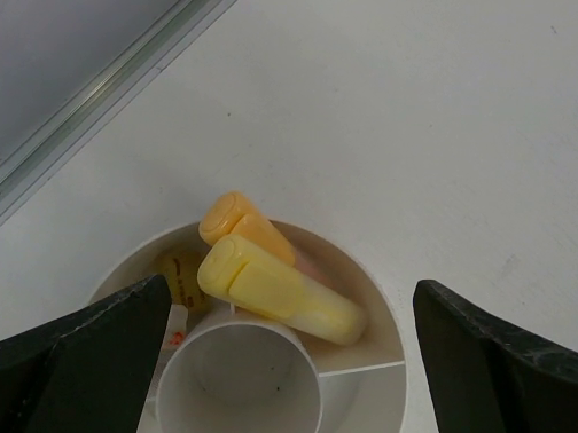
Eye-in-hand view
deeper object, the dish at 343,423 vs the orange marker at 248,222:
the dish
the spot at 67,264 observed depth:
28 cm
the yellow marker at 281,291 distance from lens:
18 cm
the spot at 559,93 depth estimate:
32 cm
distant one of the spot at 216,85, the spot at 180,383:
the spot at 216,85
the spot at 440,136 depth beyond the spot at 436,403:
19 cm
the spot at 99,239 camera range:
28 cm
